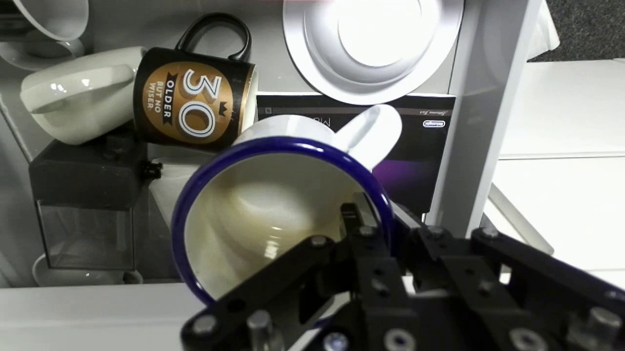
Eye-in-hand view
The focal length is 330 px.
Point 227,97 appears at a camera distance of 0.271 m.
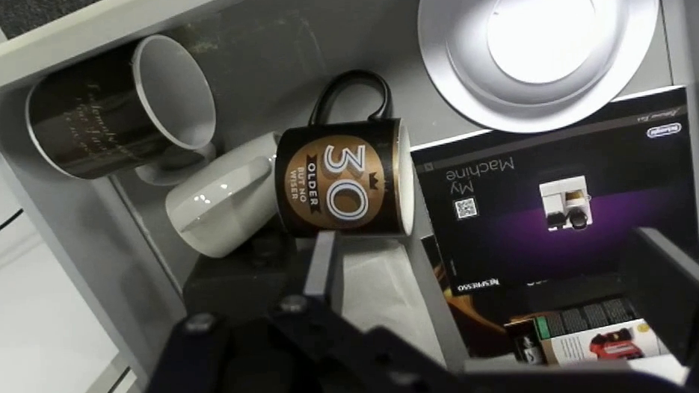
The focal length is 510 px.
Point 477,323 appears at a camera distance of 0.482 m.
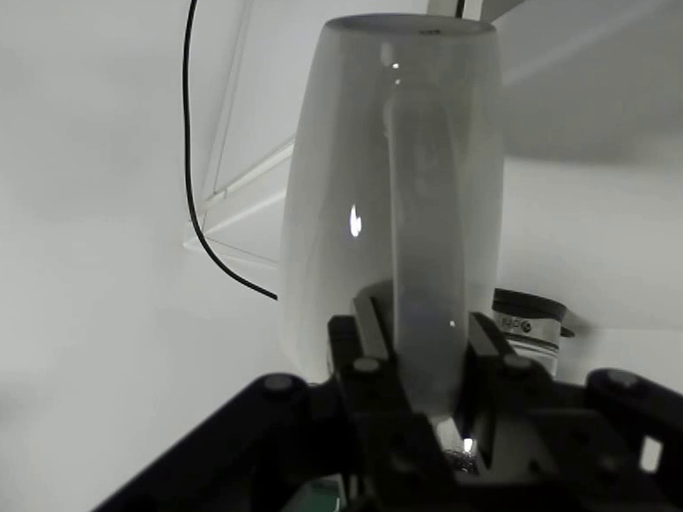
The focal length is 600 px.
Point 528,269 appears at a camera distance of 0.593 m.
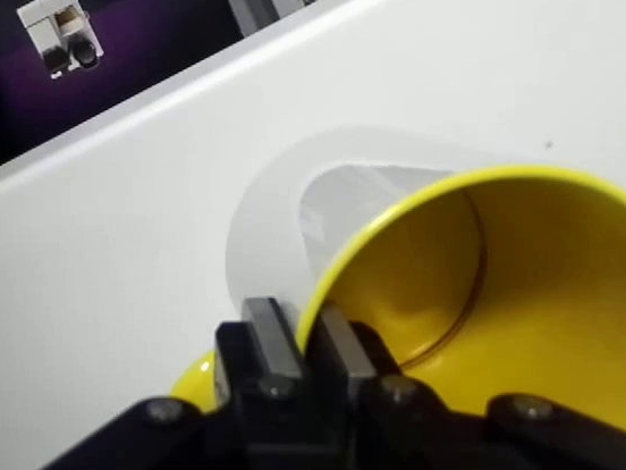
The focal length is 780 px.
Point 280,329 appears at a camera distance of 0.157 m.
